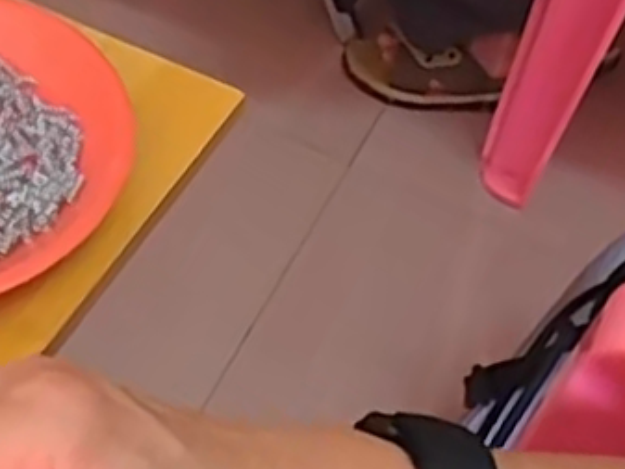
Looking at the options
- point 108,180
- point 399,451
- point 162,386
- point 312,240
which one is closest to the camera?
point 399,451

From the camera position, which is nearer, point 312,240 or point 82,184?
point 82,184

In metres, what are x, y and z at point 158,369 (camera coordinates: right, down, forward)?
(-0.157, 0.138, 1.088)

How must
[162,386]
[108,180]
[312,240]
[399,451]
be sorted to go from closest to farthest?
[399,451] < [108,180] < [162,386] < [312,240]

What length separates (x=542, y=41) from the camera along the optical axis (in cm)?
113.3

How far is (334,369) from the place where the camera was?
1.17 meters

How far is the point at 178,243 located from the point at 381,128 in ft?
0.94

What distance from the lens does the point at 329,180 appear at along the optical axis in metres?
1.23

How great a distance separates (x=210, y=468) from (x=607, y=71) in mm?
1252

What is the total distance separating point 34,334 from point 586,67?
839mm

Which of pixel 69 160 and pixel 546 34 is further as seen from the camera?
pixel 546 34

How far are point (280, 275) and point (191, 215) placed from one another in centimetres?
11.8

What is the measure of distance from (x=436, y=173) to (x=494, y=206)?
75 mm

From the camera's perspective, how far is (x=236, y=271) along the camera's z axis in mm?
1166

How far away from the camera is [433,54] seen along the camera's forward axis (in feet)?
4.13

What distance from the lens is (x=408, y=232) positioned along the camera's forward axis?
48.69 inches

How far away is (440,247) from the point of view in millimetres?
1238

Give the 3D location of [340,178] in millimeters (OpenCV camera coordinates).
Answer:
(31, -64, 1233)

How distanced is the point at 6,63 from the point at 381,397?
29.66 inches

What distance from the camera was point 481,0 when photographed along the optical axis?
1121 mm

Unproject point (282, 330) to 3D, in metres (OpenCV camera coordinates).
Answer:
(-0.033, 0.104, 1.167)

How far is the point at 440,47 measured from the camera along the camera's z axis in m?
1.29

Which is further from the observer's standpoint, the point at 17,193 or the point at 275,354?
the point at 275,354
